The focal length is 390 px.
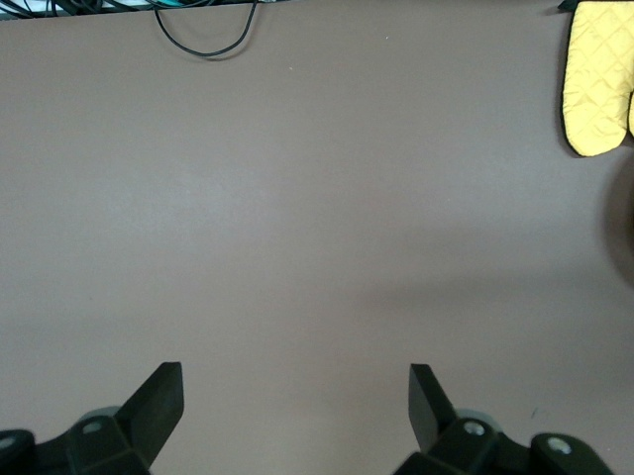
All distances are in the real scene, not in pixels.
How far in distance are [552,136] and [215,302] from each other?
0.60m

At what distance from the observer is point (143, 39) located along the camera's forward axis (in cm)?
59.6

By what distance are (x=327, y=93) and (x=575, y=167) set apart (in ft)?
1.34

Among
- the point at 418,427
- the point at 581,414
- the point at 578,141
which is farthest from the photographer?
the point at 581,414

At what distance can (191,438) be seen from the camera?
2.085ft

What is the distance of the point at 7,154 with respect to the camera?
60.8 centimetres

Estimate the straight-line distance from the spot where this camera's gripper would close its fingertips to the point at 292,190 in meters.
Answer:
0.47

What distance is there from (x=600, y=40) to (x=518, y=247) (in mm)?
334

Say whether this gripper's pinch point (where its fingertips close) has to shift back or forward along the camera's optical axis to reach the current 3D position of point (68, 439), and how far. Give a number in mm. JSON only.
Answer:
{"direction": "back", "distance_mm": 63}

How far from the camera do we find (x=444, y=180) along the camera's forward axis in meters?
0.60

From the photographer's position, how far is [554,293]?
2.017 feet

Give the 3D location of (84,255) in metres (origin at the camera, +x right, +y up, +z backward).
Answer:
(-0.381, -0.023, -0.617)

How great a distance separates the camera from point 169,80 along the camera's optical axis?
0.60m

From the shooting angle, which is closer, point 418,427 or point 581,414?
point 418,427

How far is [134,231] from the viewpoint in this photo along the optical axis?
0.61 m

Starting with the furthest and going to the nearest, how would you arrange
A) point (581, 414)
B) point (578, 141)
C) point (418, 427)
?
point (581, 414) > point (578, 141) > point (418, 427)

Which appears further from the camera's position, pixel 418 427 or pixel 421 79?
pixel 421 79

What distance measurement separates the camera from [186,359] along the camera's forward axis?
62.7cm

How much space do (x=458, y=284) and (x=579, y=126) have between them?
0.30 m

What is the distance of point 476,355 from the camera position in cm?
62.2

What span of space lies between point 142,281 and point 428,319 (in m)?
0.47

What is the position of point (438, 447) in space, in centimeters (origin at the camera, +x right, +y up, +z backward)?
(3.0, -5.3, -9.8)

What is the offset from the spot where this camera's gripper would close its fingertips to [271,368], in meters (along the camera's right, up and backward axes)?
(-0.069, -0.145, -0.462)

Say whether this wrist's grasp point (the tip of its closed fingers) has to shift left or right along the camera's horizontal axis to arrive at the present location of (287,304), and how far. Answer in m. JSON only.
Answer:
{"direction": "left", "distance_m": 0.042}

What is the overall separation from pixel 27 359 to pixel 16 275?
0.14 metres

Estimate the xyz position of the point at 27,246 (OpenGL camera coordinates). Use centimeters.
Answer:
(-47.5, -0.8, -61.7)

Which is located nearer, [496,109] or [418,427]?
[418,427]
